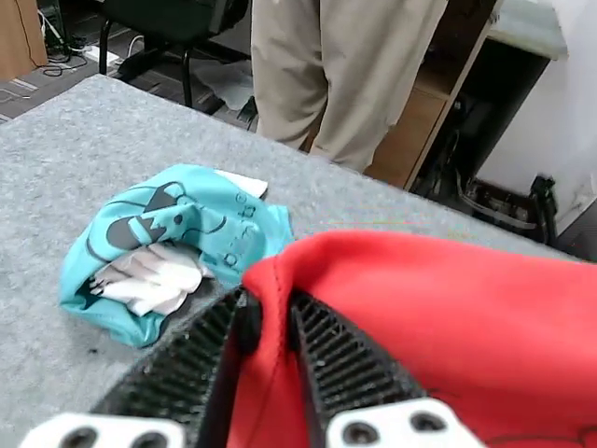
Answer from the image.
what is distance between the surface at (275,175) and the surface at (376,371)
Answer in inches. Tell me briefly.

The surface at (376,371) lies at a distance from the surface at (275,175) of about 19.2 inches.

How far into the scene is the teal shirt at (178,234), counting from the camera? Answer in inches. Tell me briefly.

The range from the camera to the teal shirt at (178,234) is 15.3 inches.

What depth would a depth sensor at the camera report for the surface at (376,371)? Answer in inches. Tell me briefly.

From the lens, the surface at (376,371) is about 3.6 inches away.

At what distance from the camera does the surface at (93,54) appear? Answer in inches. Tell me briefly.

The surface at (93,54) appears at a camera distance of 76.6 inches.

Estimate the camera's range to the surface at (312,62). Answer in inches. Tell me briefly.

The distance between the lens and the surface at (312,62) is 27.4 inches.

